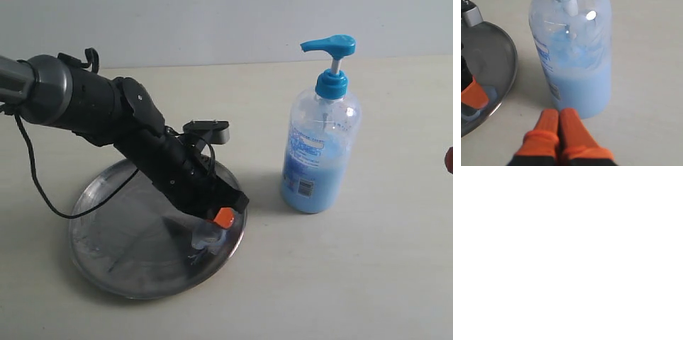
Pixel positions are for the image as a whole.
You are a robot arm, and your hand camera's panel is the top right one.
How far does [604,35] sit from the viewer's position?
0.27 m

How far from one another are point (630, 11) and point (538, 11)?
11.43 inches

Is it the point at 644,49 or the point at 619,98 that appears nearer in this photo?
the point at 619,98

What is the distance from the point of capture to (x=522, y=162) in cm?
7.9

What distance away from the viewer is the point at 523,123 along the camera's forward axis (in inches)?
15.69

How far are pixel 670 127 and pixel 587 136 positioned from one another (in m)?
0.31

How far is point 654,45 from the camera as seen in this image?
0.45m

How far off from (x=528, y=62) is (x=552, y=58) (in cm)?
18.7

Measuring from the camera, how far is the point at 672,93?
40.0cm

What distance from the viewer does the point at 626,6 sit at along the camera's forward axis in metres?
0.51

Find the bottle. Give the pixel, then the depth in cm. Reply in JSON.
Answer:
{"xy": [572, 55], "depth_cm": 27.2}

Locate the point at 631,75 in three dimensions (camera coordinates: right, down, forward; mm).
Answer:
(91, -12, 425)

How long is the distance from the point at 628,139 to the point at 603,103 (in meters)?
0.06

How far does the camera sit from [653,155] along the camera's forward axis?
14.04 inches

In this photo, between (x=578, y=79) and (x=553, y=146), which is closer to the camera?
(x=553, y=146)

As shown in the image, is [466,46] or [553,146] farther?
[466,46]

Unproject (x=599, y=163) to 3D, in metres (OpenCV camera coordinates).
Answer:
(0.008, 0.022, 0.079)

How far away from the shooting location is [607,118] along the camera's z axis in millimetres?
389
